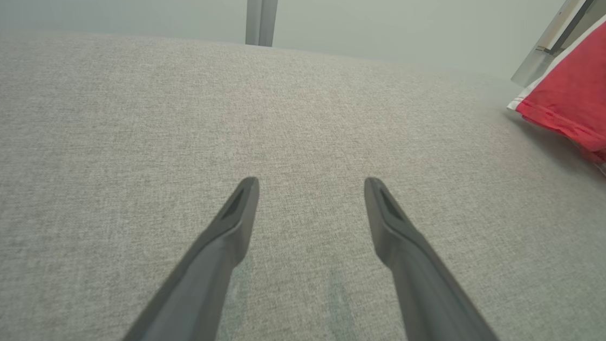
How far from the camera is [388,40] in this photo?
75.6cm

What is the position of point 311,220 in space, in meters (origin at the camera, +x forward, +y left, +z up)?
(0.155, -0.006, -0.030)

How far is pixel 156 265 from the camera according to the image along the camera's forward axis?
0.121 m

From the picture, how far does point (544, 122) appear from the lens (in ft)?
0.951

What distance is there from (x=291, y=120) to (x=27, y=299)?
0.605 feet

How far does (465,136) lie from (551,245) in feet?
0.396

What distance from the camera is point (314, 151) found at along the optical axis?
0.649 feet

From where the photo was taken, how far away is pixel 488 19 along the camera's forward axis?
0.788m

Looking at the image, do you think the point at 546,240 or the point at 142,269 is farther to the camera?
the point at 546,240

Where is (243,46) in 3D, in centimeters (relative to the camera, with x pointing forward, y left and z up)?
(33.5, 7.7, 16.0)

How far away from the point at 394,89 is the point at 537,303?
0.246 m

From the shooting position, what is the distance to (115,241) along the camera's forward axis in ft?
0.407

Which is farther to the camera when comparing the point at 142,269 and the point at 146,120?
the point at 146,120

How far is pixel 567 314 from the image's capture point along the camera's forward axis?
0.504 feet

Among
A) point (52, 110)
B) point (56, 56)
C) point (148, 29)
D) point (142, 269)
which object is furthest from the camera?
point (148, 29)

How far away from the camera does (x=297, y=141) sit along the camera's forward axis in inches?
7.94

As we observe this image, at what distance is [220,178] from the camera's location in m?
0.163

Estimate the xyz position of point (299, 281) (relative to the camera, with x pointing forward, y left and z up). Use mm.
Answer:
(130, 1, -56)

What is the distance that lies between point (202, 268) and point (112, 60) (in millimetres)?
263

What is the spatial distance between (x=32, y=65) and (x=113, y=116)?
114mm

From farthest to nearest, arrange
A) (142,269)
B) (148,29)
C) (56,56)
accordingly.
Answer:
1. (148,29)
2. (56,56)
3. (142,269)

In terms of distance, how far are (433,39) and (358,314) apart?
2.946ft

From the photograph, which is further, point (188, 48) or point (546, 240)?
point (188, 48)
